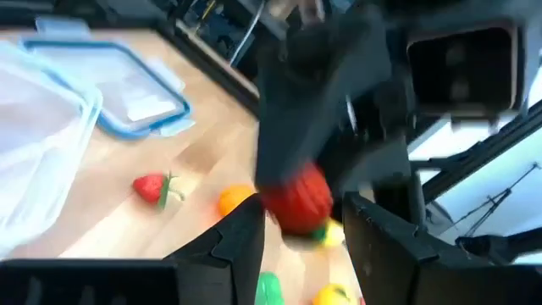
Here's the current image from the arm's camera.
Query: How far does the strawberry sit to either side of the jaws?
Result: 13.1 cm to the left
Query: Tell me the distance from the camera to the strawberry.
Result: 28.3 cm
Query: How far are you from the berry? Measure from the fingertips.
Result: 1.8 cm
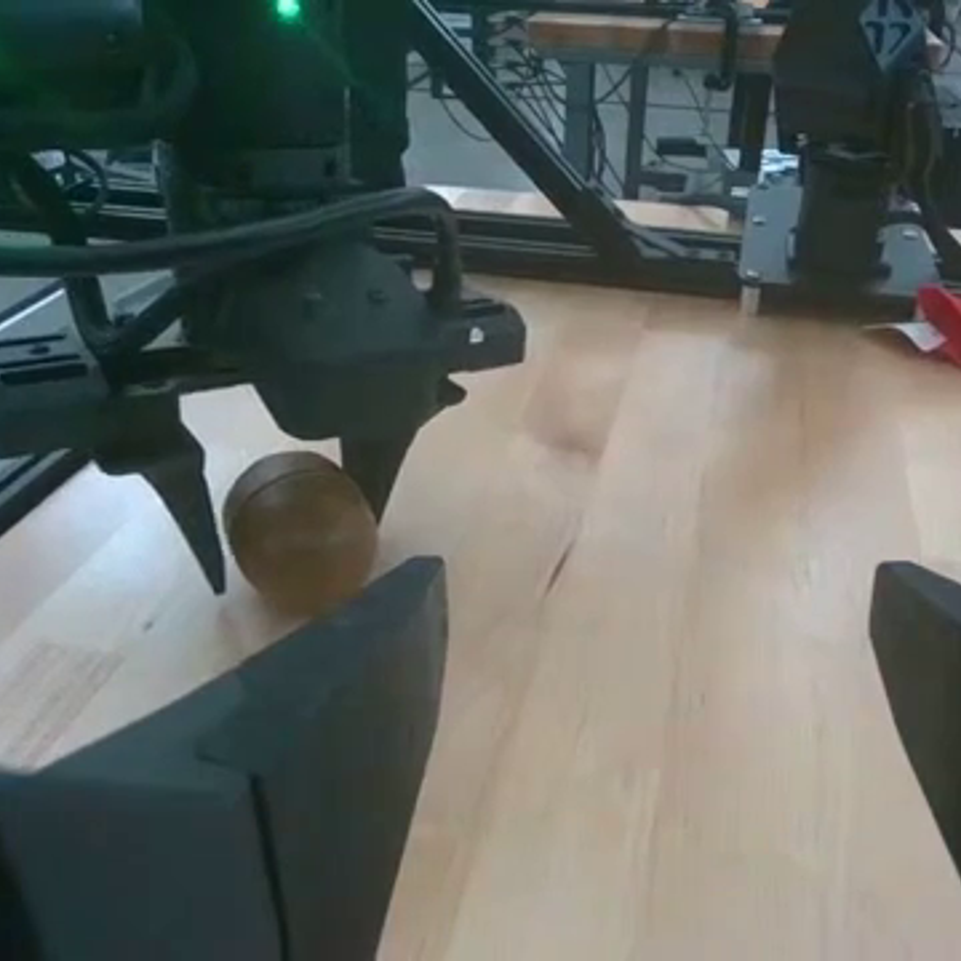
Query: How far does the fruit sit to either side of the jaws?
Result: 10.6 cm to the left
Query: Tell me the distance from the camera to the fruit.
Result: 30.1 cm
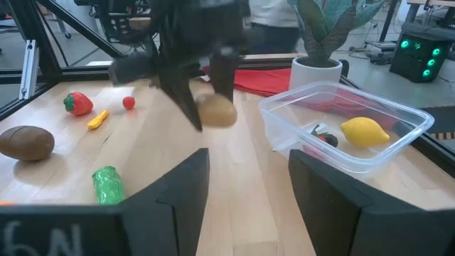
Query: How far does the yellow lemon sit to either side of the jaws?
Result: 18.7 cm to the right
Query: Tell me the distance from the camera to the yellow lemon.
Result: 32.9 cm
